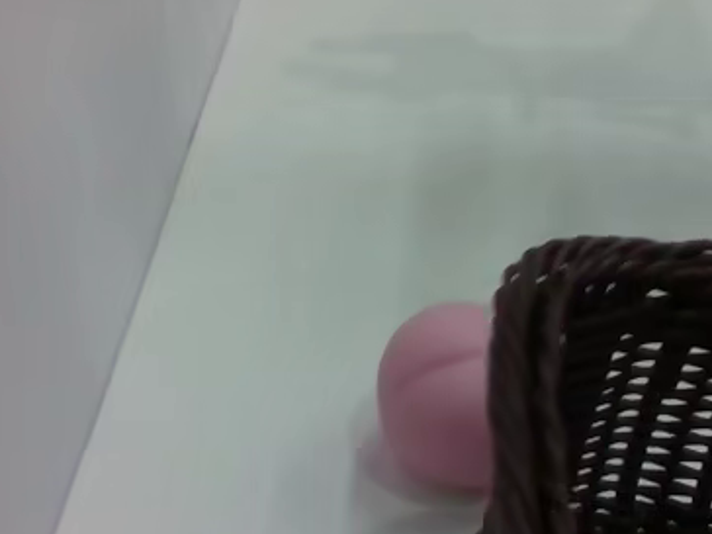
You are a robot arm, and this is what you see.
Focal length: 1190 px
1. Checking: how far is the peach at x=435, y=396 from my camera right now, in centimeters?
Around 40.0cm.
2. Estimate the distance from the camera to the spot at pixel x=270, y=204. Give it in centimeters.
Around 57.5cm.
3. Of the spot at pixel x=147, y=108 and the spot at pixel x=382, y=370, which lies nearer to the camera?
The spot at pixel x=382, y=370.
